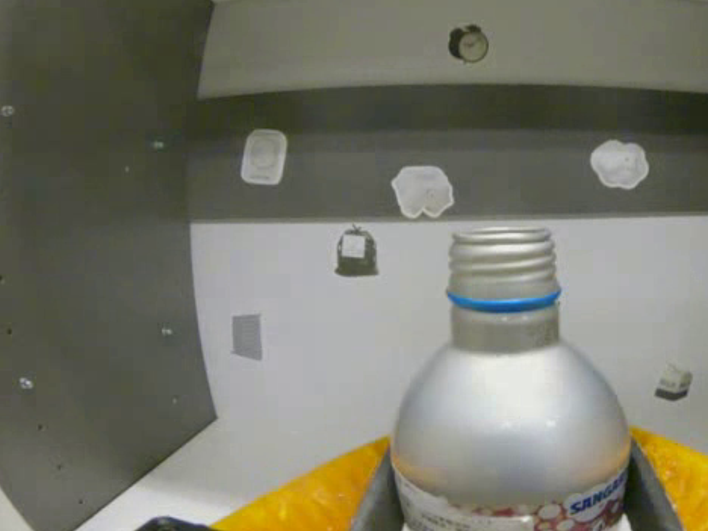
Operator: Tell me: the silver bottle at (509, 395) or the back wall at (360, 345), which is nearer the camera?
1) the back wall
2) the silver bottle
Robot: 2) the silver bottle
Operator: Tell me: the spot at pixel (412, 422) or the spot at pixel (613, 381), which is nearer the camera?
1) the spot at pixel (412, 422)
2) the spot at pixel (613, 381)
Robot: 1) the spot at pixel (412, 422)
Operator: Tell me: the spot at pixel (695, 486) or the spot at pixel (498, 209), which is nearer the camera?
1) the spot at pixel (695, 486)
2) the spot at pixel (498, 209)
Robot: 1) the spot at pixel (695, 486)
Operator: Tell me: the spot at pixel (670, 132) or the spot at pixel (189, 153), which is nearer the camera?
1) the spot at pixel (189, 153)
2) the spot at pixel (670, 132)
Robot: 2) the spot at pixel (670, 132)
